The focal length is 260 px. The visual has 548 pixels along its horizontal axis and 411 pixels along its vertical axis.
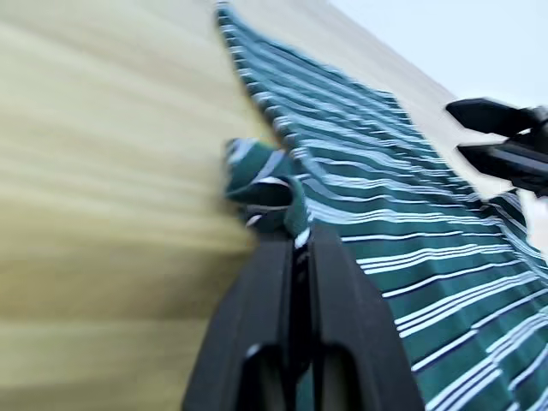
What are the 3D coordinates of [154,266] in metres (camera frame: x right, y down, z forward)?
(-0.047, 0.017, 0.096)

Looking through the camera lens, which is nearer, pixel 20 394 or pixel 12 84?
pixel 20 394

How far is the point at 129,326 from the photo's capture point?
0.272 ft

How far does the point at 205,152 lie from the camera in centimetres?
13.9

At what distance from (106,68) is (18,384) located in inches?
5.59

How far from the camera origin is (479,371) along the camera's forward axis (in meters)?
0.145

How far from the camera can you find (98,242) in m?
0.091

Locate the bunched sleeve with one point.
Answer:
(261, 184)

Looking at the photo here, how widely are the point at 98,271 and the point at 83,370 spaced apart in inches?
1.16

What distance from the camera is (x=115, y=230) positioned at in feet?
0.314

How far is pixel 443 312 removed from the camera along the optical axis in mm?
158

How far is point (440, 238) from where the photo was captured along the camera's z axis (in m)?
0.203

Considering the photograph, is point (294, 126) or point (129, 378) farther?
point (294, 126)

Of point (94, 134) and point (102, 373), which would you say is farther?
point (94, 134)

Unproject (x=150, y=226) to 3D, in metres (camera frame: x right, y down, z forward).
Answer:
(-0.052, 0.003, 0.103)

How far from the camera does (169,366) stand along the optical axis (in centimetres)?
8.3

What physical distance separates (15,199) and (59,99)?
53 mm
